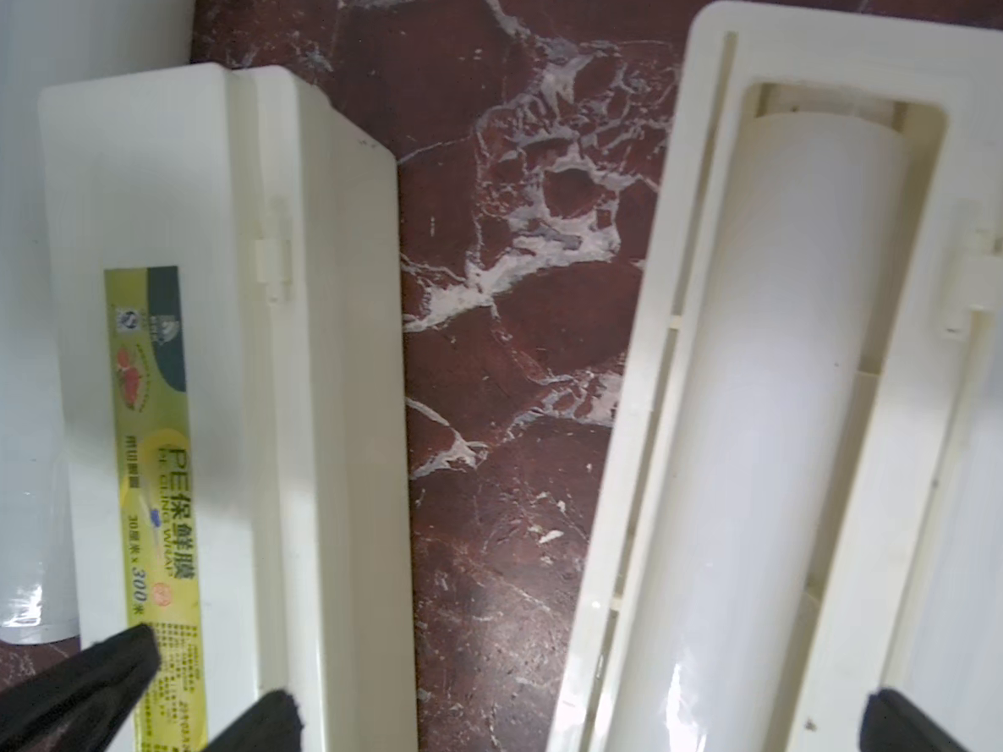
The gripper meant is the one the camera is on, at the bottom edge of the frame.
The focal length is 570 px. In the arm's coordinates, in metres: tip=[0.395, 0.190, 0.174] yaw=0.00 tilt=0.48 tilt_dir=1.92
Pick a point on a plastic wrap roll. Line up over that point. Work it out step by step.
Plastic wrap roll: at (819, 167)
Spot straight below the gripper: (627, 564)
Gap right in the image ~ 0.055 m
Gap up in the image ~ 0.111 m
Image right, in the arm's axes = (cos(yaw), sin(yaw)) = (cos(0.00), sin(0.00)) = (1.000, 0.000)
Image up, in the arm's axes = (-sin(yaw), cos(yaw)) = (0.000, 1.000)
Move = gap right * image right + gap up * image up = 0.055 * (1.000, 0.000) + 0.111 * (0.000, 1.000) = (0.055, 0.111) m
New position = tip + move = (0.395, 0.190) + (0.055, 0.111) = (0.450, 0.301) m
Distance to move = sqrt(0.055**2 + 0.111**2) = 0.124 m
Lined up already (within 0.02 m)? 0.124 >= 0.02, so no
